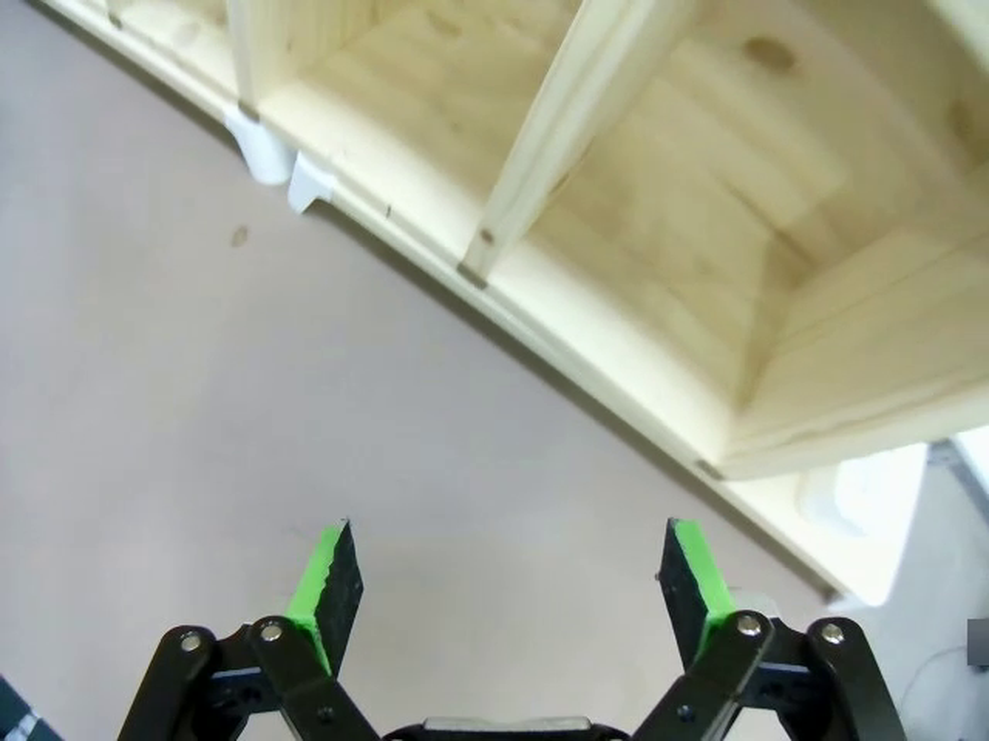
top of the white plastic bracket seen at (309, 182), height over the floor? About 5.2 cm
